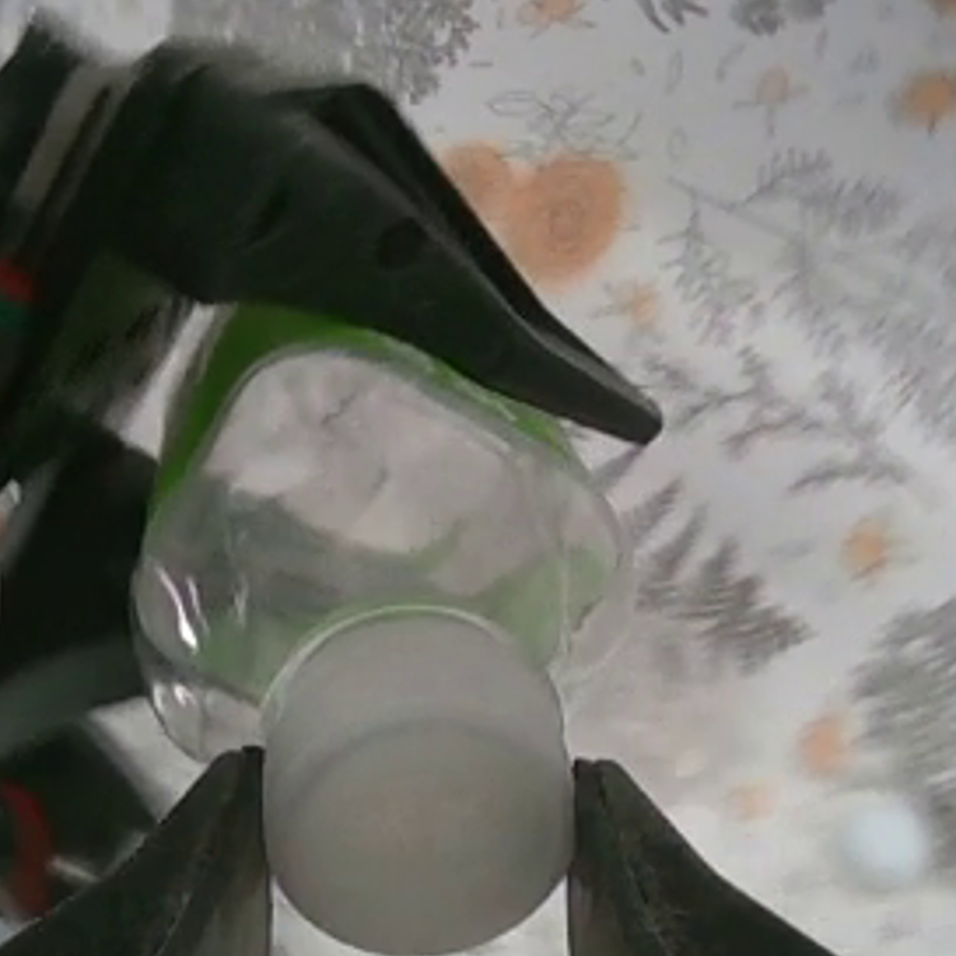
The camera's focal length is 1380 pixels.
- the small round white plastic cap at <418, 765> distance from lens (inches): 5
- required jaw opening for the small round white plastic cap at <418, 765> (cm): 3
